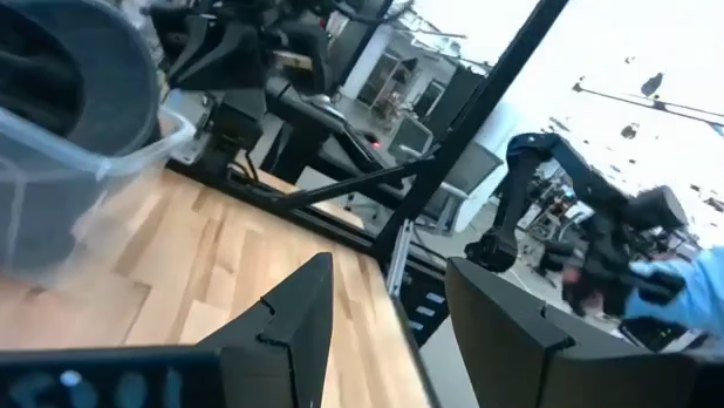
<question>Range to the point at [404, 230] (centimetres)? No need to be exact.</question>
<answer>About 73 cm.</answer>
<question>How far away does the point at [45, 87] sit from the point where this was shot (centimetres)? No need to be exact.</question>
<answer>About 33 cm.</answer>
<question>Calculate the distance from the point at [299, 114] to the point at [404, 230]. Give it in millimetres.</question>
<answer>About 406 mm.</answer>
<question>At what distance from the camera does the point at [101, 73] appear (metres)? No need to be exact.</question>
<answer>About 0.35 m.</answer>
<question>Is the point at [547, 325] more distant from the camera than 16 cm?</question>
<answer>No.</answer>
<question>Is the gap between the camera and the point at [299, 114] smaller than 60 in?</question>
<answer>Yes.</answer>
